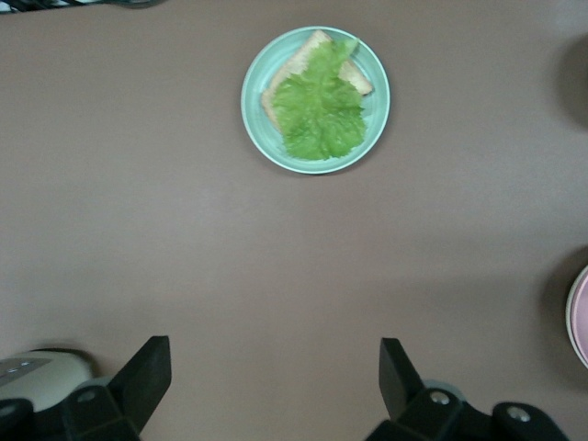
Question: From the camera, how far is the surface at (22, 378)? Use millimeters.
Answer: Depth: 444mm.

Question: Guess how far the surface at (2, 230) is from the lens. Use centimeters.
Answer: Around 54.5cm.

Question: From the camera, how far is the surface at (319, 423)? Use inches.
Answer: 20.0in.

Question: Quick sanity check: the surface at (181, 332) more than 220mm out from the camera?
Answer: yes

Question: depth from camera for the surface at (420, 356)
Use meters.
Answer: 0.494m or so.

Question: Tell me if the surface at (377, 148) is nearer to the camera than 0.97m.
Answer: yes

